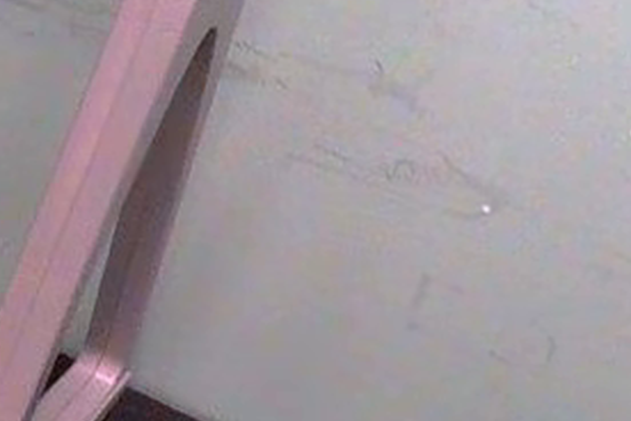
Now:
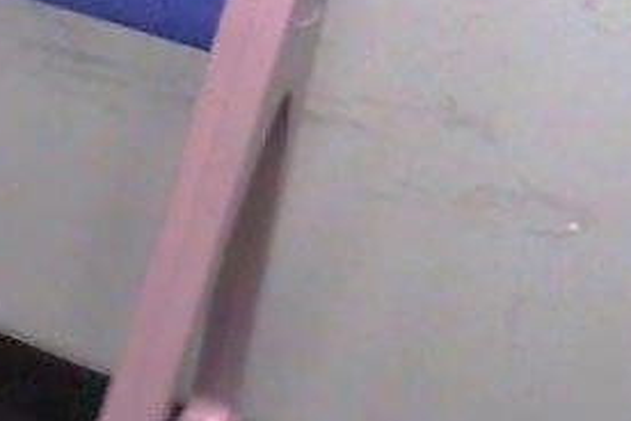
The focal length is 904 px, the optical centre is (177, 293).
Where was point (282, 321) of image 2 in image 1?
[183, 280]
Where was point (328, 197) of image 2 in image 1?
[243, 155]
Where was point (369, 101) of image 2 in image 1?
[295, 58]
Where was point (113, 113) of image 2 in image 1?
[25, 41]
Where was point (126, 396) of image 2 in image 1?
[9, 339]
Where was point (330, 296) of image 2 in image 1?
[235, 258]
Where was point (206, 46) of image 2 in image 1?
out of view
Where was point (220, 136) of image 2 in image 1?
[136, 64]
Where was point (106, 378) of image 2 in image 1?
out of view
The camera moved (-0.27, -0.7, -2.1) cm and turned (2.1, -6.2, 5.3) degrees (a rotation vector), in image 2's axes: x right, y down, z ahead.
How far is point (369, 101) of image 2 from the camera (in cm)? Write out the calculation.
Match in image 1: (295, 58)
Lens distortion: small
With the camera's turn undone = (295, 58) rotated by (-2.1, 6.2, -5.3) degrees = (373, 74)
Parallax in y = 74 - 101 = -27 px
Pixels from centre = 74 - 293 = -219 px
Depth = (focal length × move down - pixels from centre × move ahead) / parallax = (904 × (-0.7) - (-219) × (-2.1)) / (-27) = (-632.8 - 459.9) / (-27) = -1092.7 / (-27) = 40.5 cm
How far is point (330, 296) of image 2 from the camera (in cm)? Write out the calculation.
Match in image 1: (235, 258)
Lens distortion: small
With the camera's turn undone = (235, 258) rotated by (-2.1, 6.2, -5.3) degrees = (332, 281)
Parallax in y = 281 - 296 = -15 px
Pixels from centre = 281 - 293 = -12 px
Depth = (focal length × move down - pixels from centre × move ahead) / parallax = (904 × (-0.7) - (-12) × (-2.1)) / (-15) = (-632.8 - 25.2) / (-15) = -658 / (-15) = 43.9 cm
